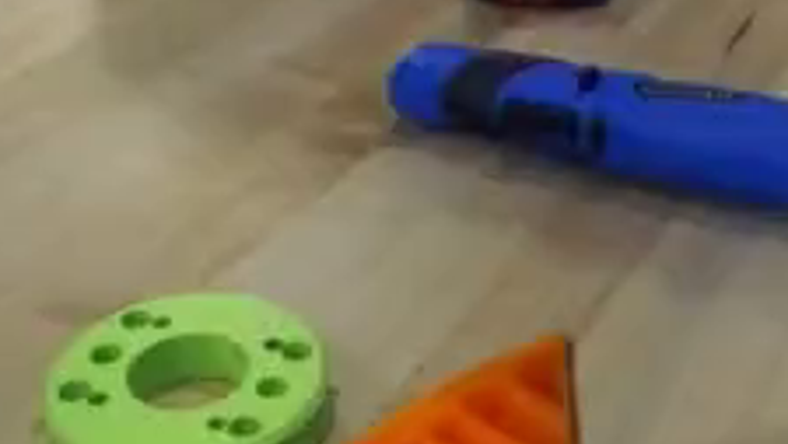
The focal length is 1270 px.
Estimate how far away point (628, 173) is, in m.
0.544
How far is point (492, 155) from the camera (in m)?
0.568
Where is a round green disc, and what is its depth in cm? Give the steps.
Location: (190, 410)
Endpoints: (48, 421), (329, 381)
Size in the image = √((329 - 48)² + (421 - 381)²) = 284 px
Real size ≈ 8.4 cm
Depth = focal length · real size / size in the image = 1270 · 8.4 / 284 = 37.6 cm
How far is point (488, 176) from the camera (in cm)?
55.1
